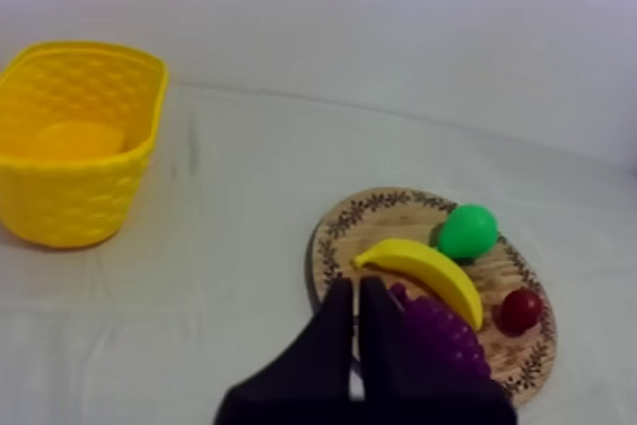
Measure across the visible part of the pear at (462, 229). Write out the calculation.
Real size ≈ 6.8 cm
Edges: (446, 219), (491, 247)
Apparent size = √((491 - 446)² + (247 - 219)²) = 53 px
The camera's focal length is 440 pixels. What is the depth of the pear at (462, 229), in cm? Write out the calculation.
Depth = focal length · real size / apparent size = 440 · 6.8 / 53 = 56.5 cm
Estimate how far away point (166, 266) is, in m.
0.408
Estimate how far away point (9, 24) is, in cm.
47.0
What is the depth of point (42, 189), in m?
0.298
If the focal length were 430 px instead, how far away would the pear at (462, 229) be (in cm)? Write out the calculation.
Depth = focal length · real size / apparent size = 430 · 6.8 / 53 = 55.2 cm
